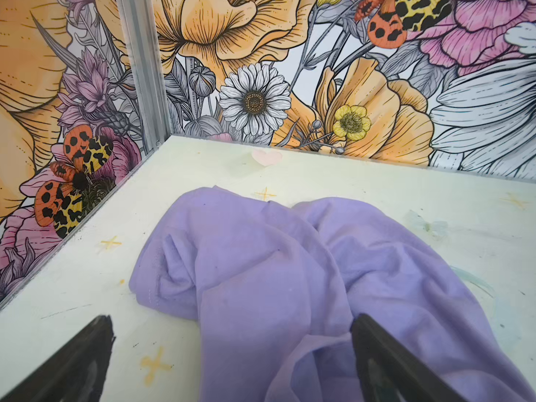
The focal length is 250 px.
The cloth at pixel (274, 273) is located 104 millimeters from the end effector's fingertips.
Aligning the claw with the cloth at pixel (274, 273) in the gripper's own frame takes 34 millimeters right and 53 millimeters down.
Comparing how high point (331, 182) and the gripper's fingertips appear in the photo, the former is higher.
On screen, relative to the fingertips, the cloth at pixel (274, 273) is higher.
